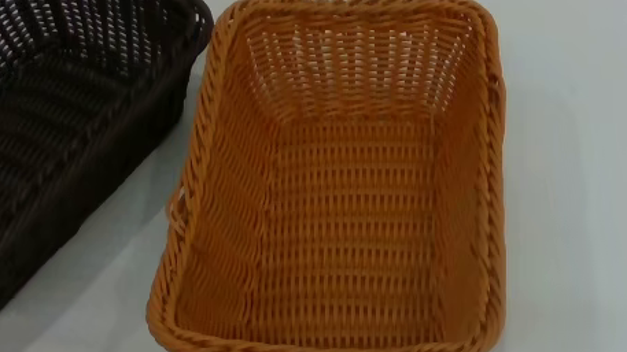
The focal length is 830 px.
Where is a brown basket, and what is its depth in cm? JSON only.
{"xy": [342, 195], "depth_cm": 59.0}
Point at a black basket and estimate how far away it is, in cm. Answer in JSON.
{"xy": [41, 126], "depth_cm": 64.2}
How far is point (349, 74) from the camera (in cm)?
61.2
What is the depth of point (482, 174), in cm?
50.0
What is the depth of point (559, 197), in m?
0.583
